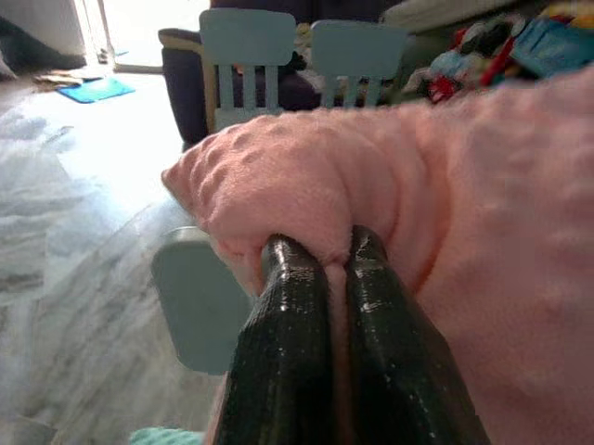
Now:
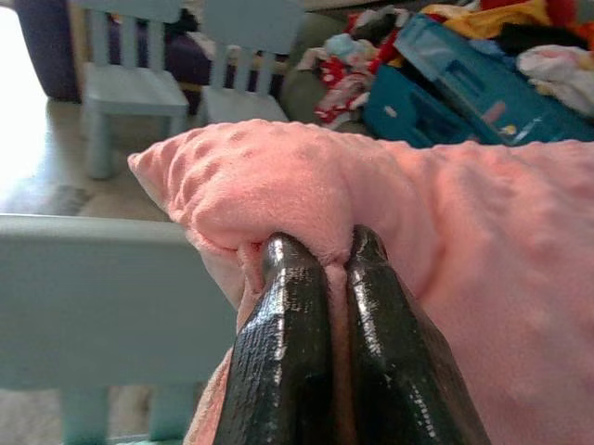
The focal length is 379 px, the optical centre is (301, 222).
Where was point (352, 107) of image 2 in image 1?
hidden
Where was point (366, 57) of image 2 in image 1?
[477, 71]
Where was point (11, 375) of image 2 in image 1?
[195, 362]
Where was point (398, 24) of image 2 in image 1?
[514, 33]
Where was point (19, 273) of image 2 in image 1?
[208, 276]
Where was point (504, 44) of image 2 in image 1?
out of view
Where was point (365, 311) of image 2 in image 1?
on the gripper
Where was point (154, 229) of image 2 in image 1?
hidden
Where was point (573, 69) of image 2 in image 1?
out of view
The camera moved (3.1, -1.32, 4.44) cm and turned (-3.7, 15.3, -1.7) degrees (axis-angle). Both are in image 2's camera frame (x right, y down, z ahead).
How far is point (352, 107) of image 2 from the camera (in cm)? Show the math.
Match in image 1: hidden, so can't triangulate
Depth by eye: about 119.0 cm
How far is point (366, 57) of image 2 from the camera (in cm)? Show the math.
Match in image 1: (477, 71)
Lens distortion: small
Corrected for the turn = (477, 71) rotated by (3.7, -15.3, 1.7) degrees = (372, 59)
Parallax in x = 372 - 366 = 6 px, too small to triangulate
Depth by eye: about 120.7 cm
